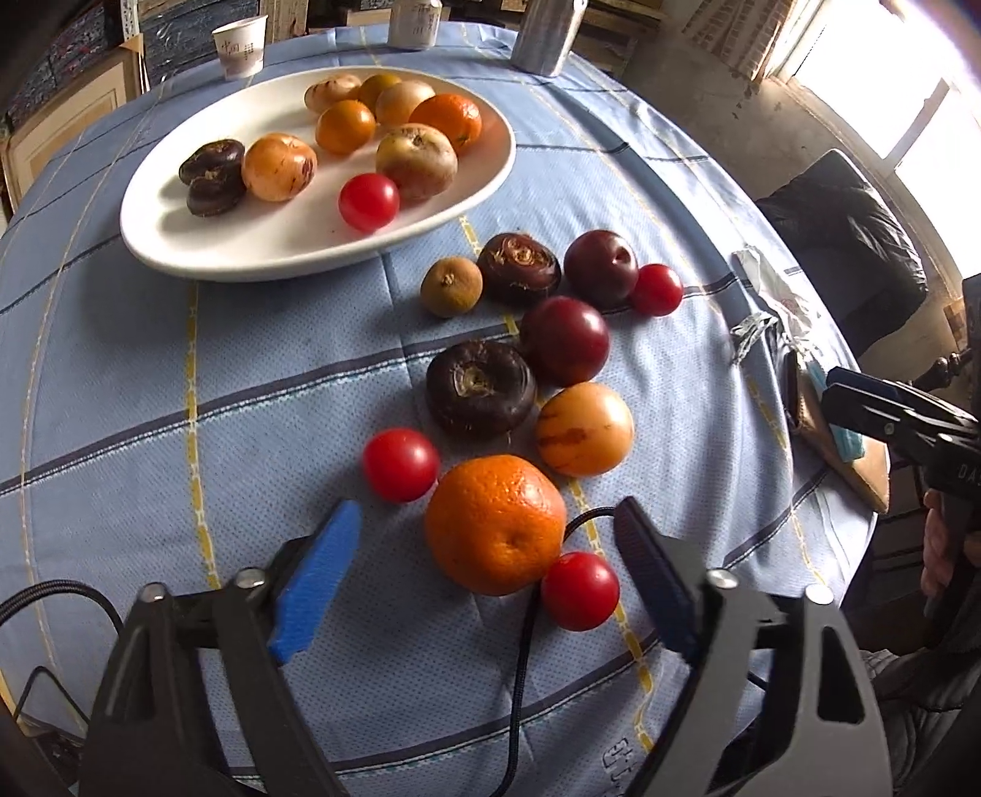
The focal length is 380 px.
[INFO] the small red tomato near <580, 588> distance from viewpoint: 4.6 in
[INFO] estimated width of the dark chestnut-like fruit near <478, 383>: 1.6 in
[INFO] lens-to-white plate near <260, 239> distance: 6.2 in
